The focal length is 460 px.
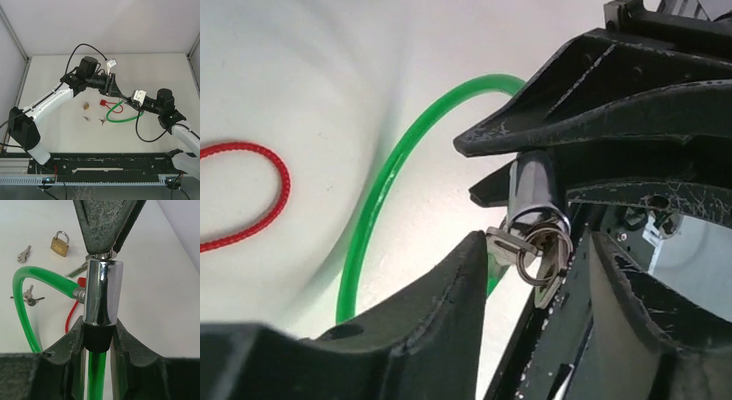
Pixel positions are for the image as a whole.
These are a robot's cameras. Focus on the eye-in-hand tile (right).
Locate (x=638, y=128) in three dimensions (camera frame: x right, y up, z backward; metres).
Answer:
(0.065, 0.027, -0.164)

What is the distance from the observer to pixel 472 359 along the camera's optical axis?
0.114m

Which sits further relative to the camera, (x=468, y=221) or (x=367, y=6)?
(x=468, y=221)

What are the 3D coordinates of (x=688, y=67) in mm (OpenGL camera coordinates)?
(83, 49, -160)

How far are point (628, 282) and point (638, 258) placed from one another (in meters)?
0.465

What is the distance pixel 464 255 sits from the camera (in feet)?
0.391

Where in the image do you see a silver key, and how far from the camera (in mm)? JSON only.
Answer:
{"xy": [520, 246], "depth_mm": 140}

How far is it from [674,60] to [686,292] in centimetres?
49.9

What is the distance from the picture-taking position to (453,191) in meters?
0.410

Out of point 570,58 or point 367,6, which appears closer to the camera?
point 570,58

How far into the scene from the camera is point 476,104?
42.6 cm

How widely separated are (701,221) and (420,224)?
1.392ft

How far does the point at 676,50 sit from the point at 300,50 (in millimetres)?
273

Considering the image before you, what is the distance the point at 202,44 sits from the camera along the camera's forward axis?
1.055 ft

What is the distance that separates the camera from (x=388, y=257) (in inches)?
14.89

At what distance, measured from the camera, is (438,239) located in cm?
40.0

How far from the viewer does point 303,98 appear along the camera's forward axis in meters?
0.350

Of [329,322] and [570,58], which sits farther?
[329,322]
